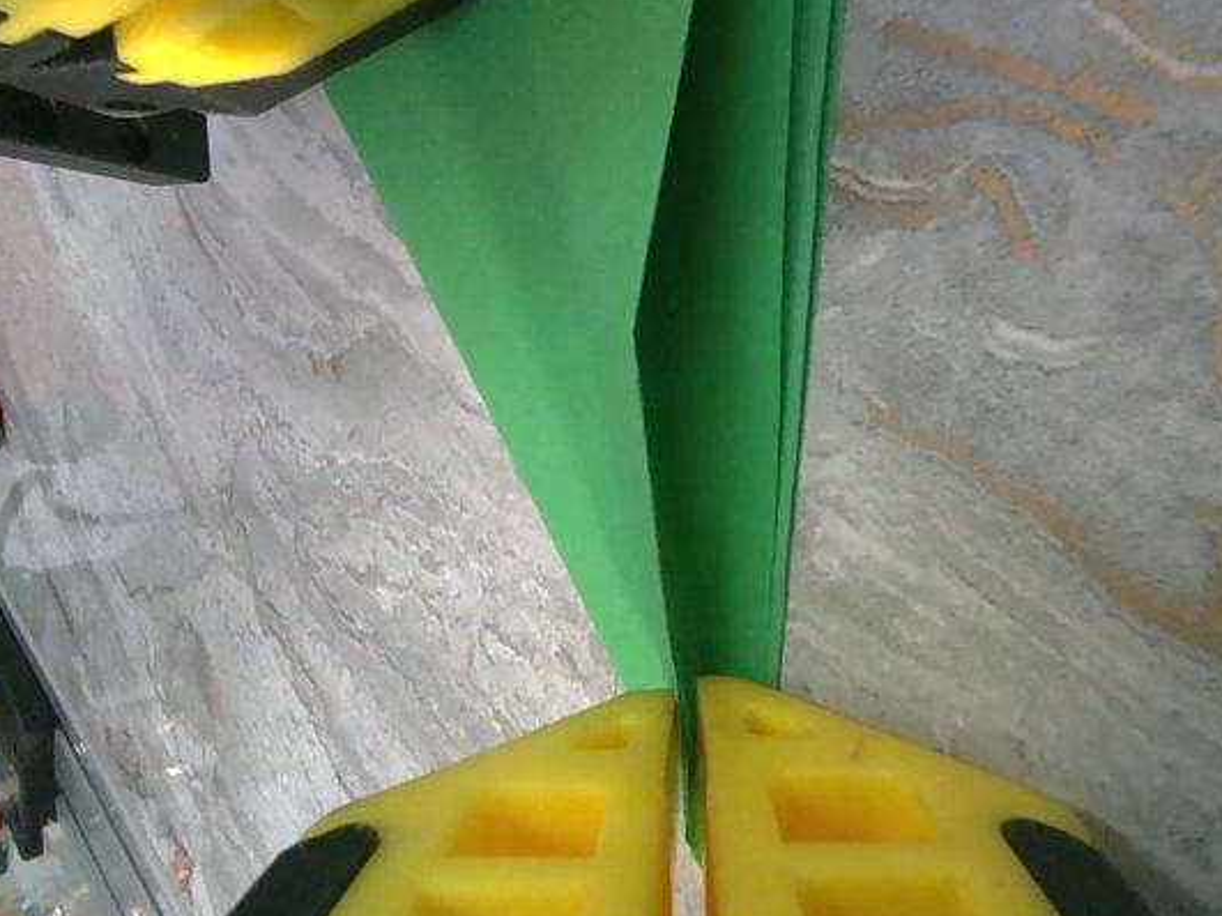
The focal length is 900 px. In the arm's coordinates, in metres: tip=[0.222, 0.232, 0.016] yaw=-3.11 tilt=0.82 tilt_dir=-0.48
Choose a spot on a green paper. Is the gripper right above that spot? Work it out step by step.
Green paper: pixel (594, 150)
Spot straight below the gripper: (720, 713)
Error right in the picture ≈ -0.014 m
Error up in the picture ≈ 0.060 m
Picture right, in the arm's axes = (cos(yaw), sin(yaw)) = (cos(-3.11), sin(-3.11)) = (-1.000, -0.032)
Picture up, in the arm's axes = (-sin(yaw), cos(yaw)) = (0.032, -1.000)
Move = error right × picture right + error up × picture up = -0.014 × (-1.000, -0.032) + 0.060 × (0.032, -1.000) = (0.016, -0.060) m
New position = tip + move = (0.222, 0.232) + (0.016, -0.060) = (0.238, 0.172) m
Length of the move = √(0.016² + (-0.060)²) = 0.062 m
Lined up (within 0.02 m)? 0.062 ≥ 0.02, so no
